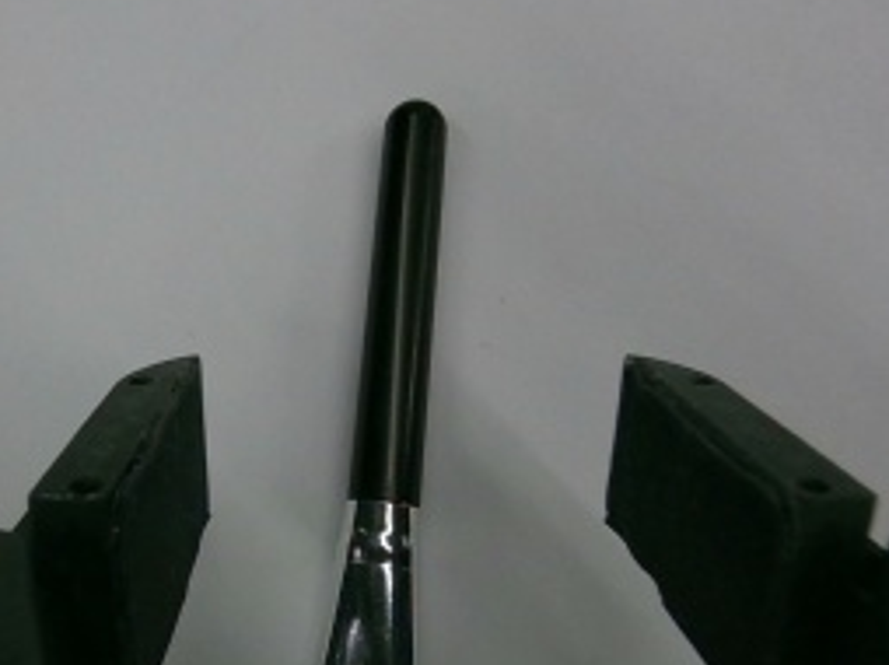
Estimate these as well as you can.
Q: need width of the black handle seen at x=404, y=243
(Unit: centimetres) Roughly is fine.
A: 1 centimetre
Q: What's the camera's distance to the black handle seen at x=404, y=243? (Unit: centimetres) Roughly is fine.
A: 13 centimetres
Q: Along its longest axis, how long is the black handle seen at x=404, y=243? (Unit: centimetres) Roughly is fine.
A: 7 centimetres
